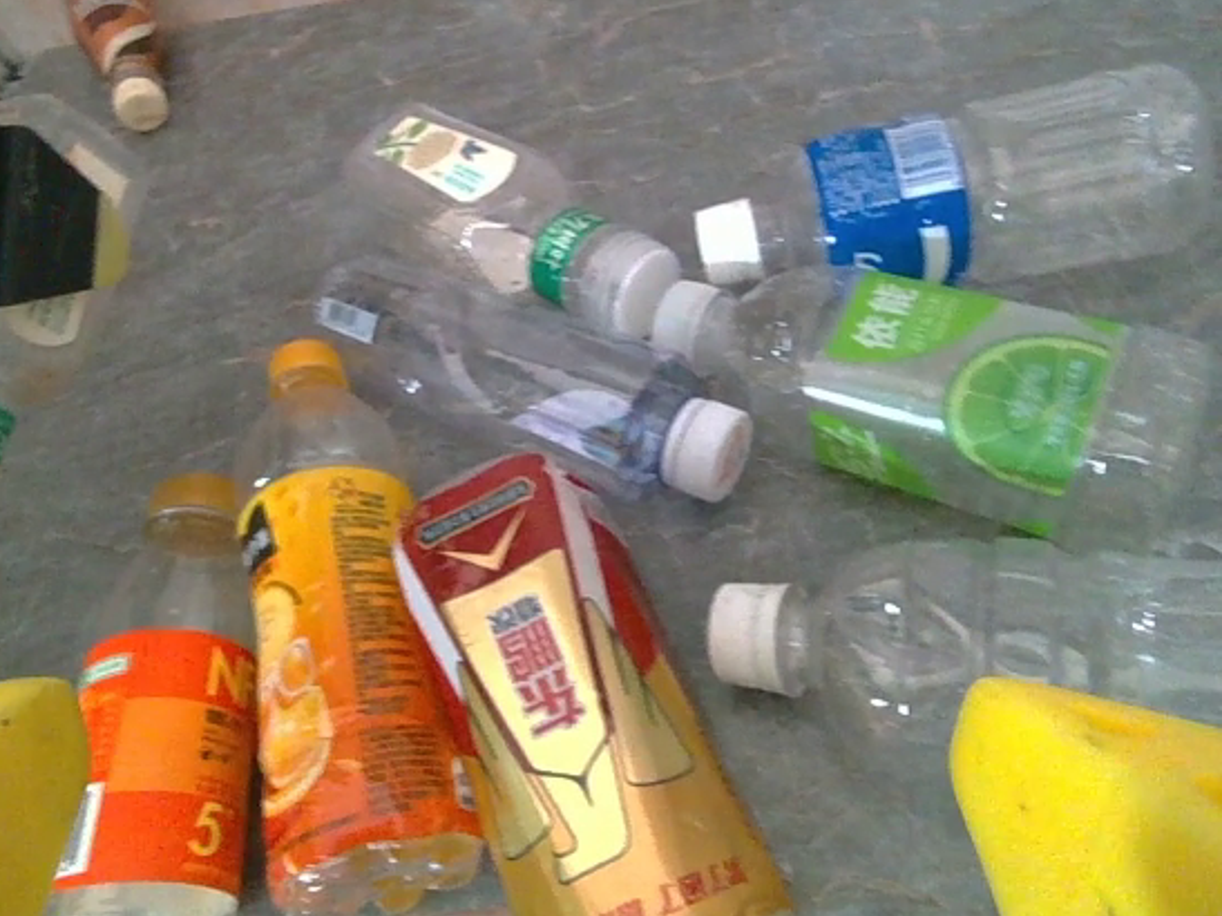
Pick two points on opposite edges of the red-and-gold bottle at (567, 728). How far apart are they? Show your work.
Physical size ~ 5.5 cm
Opposite edges: (484, 768), (676, 677)
Size in pixels = sqrt((676 - 484)**2 + (768 - 677)**2) = 212 px
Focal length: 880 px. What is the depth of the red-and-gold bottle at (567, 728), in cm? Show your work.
Distance = focal length * physical size / size in pixels = 880 * 5.5 / 212 = 22.8 cm
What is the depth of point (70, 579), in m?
0.383
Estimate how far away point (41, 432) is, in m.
0.446
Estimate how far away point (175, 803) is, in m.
0.252
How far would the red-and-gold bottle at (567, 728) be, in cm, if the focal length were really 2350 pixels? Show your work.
Distance = focal length * physical size / size in pixels = 2350 * 5.5 / 212 = 61.0 cm
